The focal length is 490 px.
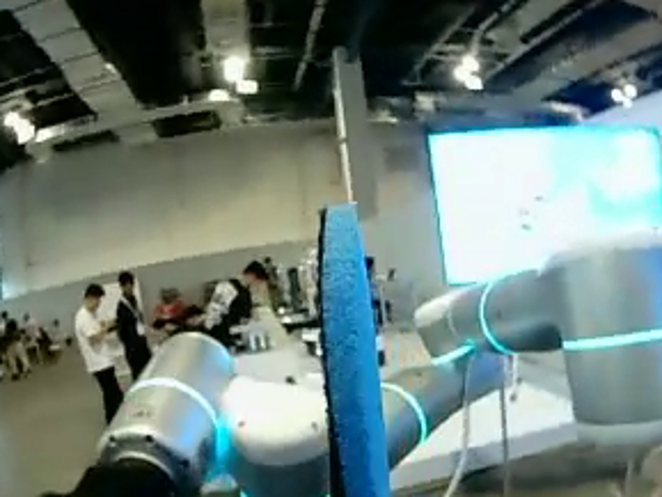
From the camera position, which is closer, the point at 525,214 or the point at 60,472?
the point at 525,214

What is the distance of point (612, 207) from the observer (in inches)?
70.46

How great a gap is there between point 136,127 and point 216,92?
1460 millimetres

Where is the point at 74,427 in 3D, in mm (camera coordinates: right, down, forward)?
(-2843, 1734, 4474)

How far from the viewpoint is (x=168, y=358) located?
0.46 m

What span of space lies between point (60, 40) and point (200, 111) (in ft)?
9.43

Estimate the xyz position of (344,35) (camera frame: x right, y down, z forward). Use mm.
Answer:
(107, -2924, 6157)

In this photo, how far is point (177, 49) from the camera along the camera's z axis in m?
6.11

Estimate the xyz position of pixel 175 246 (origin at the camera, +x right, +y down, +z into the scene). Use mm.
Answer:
(-2433, -118, 7370)

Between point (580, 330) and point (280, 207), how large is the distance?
7.30m

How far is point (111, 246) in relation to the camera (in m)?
7.28

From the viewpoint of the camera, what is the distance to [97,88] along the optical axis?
19.990 ft

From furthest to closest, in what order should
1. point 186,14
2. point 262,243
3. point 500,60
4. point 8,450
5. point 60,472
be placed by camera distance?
point 262,243 → point 500,60 → point 186,14 → point 8,450 → point 60,472

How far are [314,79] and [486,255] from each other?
613.9 centimetres

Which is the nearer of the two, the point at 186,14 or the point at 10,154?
the point at 186,14

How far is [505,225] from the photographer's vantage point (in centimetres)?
190.6

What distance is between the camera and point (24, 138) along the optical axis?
6.76 meters

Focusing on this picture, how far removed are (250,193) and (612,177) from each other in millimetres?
6246

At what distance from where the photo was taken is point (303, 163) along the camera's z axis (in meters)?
7.59

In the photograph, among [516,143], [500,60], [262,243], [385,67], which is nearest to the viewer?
[516,143]

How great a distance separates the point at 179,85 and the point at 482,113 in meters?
4.65

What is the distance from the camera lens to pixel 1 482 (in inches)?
123.31

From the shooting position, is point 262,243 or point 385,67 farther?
point 262,243
